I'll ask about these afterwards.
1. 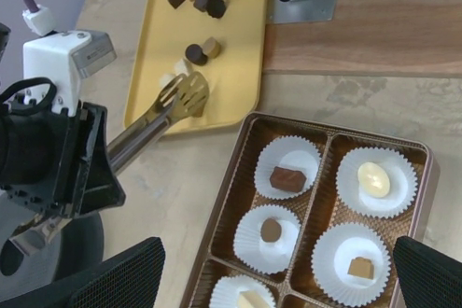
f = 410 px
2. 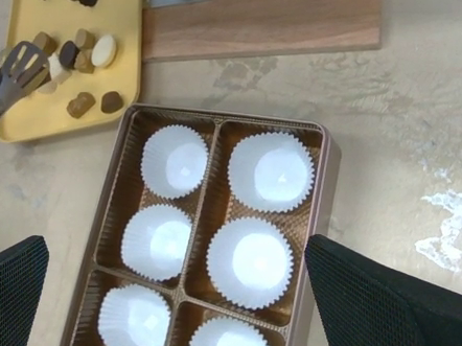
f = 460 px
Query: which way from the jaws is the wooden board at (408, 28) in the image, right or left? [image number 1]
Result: right
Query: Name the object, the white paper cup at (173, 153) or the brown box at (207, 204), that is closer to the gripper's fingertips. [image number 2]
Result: brown box
